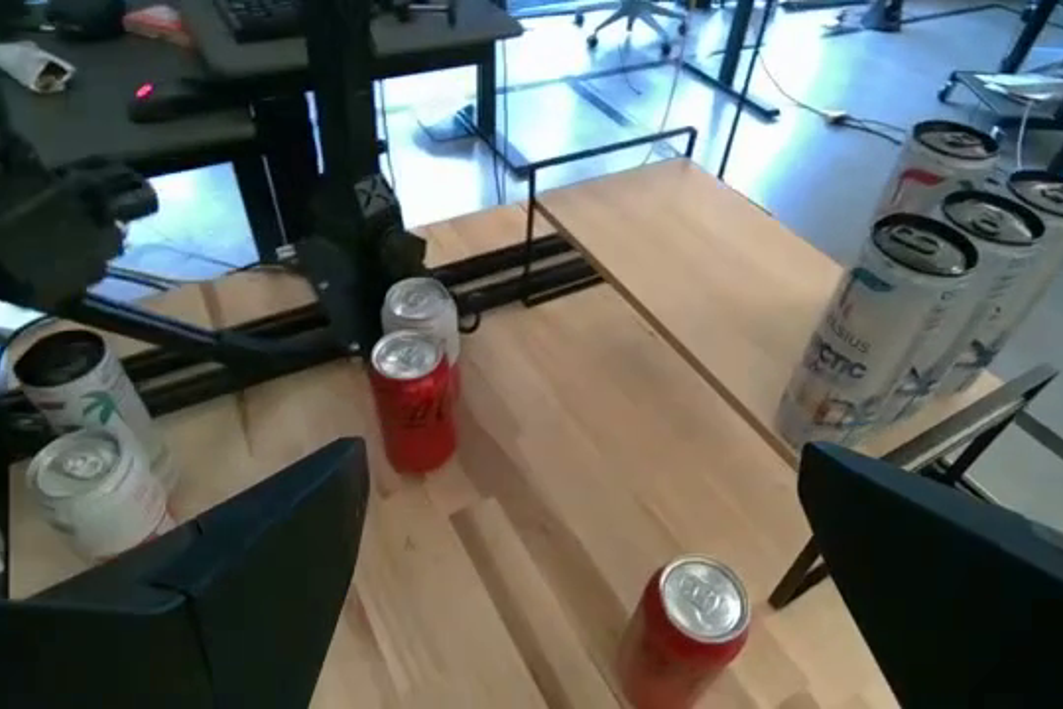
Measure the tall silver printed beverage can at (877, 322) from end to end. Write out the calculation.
Actual size ≈ 14.9 cm
Edges: (808, 440), (938, 222)
Size in the image = √((938 − 808)² + (440 − 222)²) = 254 px
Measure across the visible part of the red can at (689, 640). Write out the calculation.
Actual size ≈ 6.3 cm
Edges: (633, 614), (731, 660)
Size in the image = √((731 − 633)² + (660 − 614)²) = 108 px
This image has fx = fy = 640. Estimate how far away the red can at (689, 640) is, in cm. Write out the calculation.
Depth = focal length × actual size ÷ size in the image = 640 × 6.3 ÷ 108 = 37.3 cm
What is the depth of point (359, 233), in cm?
57.9
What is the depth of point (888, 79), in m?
3.553
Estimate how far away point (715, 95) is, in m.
3.282
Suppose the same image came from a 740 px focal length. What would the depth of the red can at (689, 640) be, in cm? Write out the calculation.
Depth = focal length × actual size ÷ size in the image = 740 × 6.3 ÷ 108 = 43.2 cm
